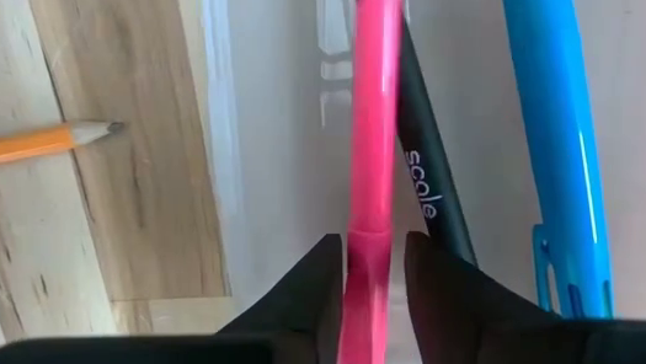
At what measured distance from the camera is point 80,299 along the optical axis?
0.136m

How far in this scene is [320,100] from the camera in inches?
4.26

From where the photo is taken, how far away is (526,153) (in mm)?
104

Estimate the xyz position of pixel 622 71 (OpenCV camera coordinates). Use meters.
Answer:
(0.075, -0.028, 0.097)

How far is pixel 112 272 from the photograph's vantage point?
0.432 feet

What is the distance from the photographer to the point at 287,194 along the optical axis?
0.385 feet

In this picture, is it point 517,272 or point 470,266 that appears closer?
point 470,266

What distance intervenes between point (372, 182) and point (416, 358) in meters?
0.065

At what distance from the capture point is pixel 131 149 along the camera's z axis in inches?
4.73

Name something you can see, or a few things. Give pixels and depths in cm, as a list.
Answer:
- blue pen [548, 105]: 8.4 cm
- black pen [426, 192]: 9.5 cm
- pink pen [377, 105]: 8.9 cm

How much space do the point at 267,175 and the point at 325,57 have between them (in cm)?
3.7

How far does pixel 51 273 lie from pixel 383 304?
0.112 metres

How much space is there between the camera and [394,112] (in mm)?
91

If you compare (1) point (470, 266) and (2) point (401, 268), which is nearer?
(1) point (470, 266)

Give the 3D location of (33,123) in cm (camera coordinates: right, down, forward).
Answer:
(-8.8, -1.8, 12.2)

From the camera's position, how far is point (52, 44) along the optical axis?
115mm

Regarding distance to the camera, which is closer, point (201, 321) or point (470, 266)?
point (470, 266)
